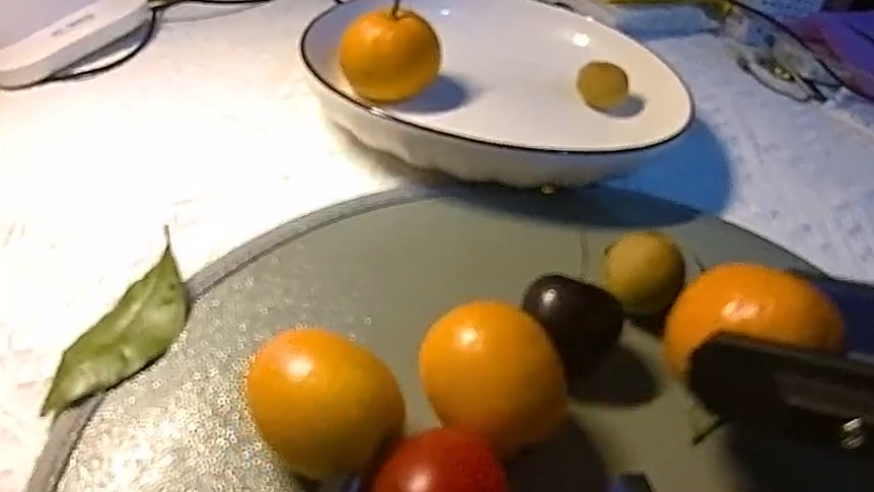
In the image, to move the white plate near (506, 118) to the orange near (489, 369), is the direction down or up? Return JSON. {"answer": "down"}
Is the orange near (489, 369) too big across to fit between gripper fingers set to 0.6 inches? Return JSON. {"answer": true}
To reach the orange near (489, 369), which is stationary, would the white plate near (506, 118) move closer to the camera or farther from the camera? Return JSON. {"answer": "closer"}
